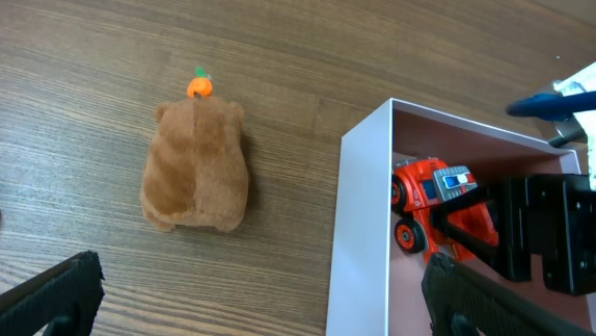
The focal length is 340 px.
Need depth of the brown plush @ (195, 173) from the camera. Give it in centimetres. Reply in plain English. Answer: From the lens, the brown plush @ (195, 173) is about 22.3 centimetres away.
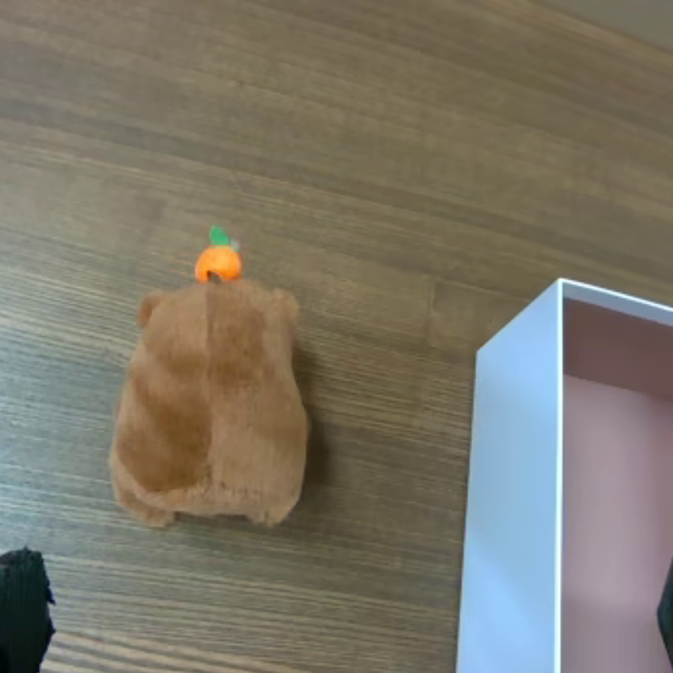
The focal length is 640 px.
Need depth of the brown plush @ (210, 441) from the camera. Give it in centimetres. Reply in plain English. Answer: From the lens, the brown plush @ (210, 441) is about 23.5 centimetres away.
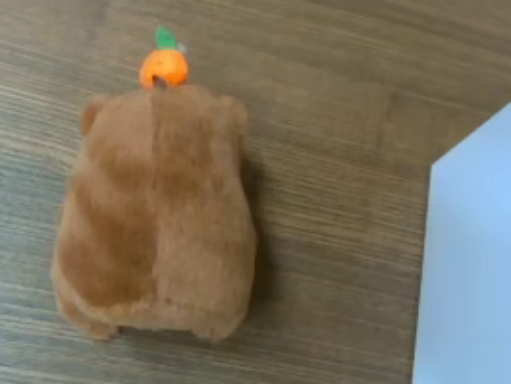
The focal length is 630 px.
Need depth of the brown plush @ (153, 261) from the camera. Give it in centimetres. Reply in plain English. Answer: From the lens, the brown plush @ (153, 261) is about 22.0 centimetres away.
